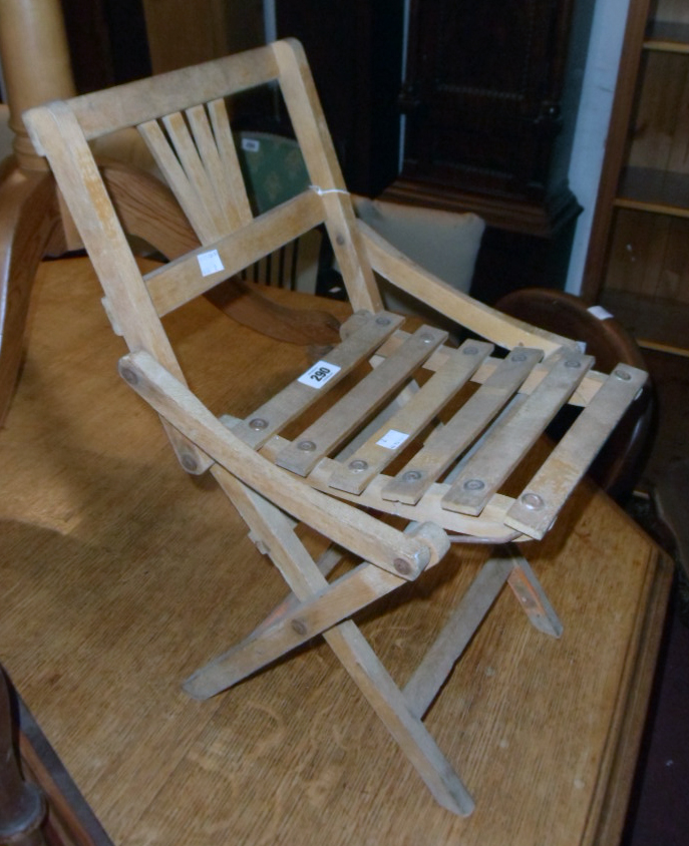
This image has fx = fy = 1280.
Prompt: Checking: how far is the wooden folding chair at pixel x=374, y=408 from my camera right now in inches? Round it. Answer in a sentence.
Response: I'd estimate 41 inches.

Prompt: Checking: how far is the surface at x=42, y=64 from my camera right now in inches? Round it. Answer in a sentence.
Response: I'd estimate 42 inches.

Prompt: Checking: how far is the chair leg at pixel x=349, y=646 from my camera right now in inches? Round it. Answer in a sentence.
Response: I'd estimate 37 inches.

Prompt: Checking: how far is the wooden slat at pixel x=279, y=481 from my camera right now in inches? Round it. Answer in a sentence.
Response: I'd estimate 36 inches.

Prompt: Checking: how far is the surface at x=10, y=227 from my camera right now in inches? Round it. Answer in a sentence.
Response: I'd estimate 44 inches.

Prompt: Checking: how far is the surface at x=531, y=602 from my camera right now in inches? Round it. Answer in a sentence.
Response: I'd estimate 44 inches.

Prompt: Depth reading at the surface at x=226, y=561 in inches? Round it. Answer in a sentence.
Response: It's roughly 46 inches from the lens.

Prompt: In three-dimensional space, how far apart are the wooden folding chair at pixel x=374, y=408 and the chair leg at pixel x=349, y=646 in inches? Round it. Tell me briefly.
Response: Around 8 inches, point to point.

